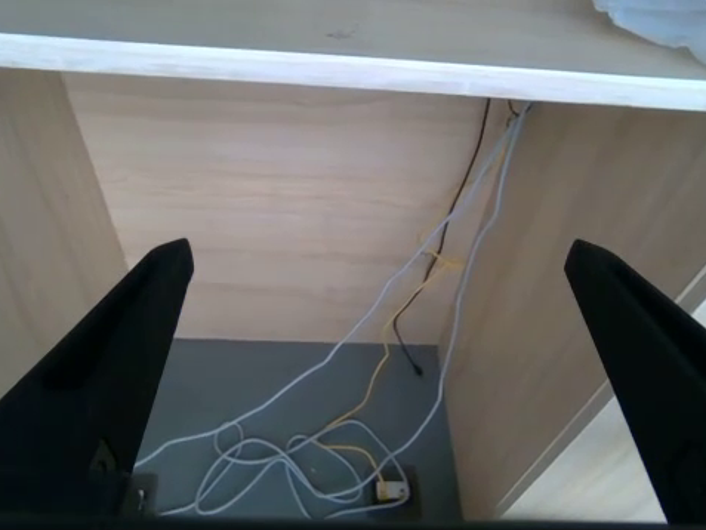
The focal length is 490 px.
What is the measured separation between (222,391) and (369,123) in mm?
719

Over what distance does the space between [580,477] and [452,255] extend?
49.5cm

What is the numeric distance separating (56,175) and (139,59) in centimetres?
62.4

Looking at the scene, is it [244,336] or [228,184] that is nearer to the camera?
[228,184]

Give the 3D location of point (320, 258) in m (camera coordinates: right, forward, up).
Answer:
(-0.068, 1.084, 0.011)

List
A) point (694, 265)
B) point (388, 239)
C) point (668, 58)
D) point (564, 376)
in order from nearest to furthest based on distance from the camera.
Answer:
point (668, 58) → point (694, 265) → point (564, 376) → point (388, 239)

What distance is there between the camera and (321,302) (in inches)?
46.61

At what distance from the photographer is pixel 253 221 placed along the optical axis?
100.6 centimetres

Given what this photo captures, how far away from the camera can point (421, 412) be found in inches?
46.43

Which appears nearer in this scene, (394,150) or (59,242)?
(59,242)

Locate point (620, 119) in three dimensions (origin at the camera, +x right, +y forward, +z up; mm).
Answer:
(312, 583, 168)

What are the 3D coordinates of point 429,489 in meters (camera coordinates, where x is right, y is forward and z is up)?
(0.171, 1.082, -0.493)

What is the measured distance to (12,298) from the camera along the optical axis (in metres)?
0.679

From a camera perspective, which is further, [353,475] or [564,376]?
[353,475]

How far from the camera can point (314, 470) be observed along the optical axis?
1086 millimetres

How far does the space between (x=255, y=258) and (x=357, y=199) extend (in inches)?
10.54

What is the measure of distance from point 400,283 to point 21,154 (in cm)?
75.2

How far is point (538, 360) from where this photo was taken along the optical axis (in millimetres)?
750

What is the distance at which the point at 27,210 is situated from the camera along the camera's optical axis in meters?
0.708

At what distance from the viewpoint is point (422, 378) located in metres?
1.234

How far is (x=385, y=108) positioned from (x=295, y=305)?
1.756 feet

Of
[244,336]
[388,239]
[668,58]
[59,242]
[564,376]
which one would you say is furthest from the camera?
[244,336]

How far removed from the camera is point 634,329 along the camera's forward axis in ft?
0.334
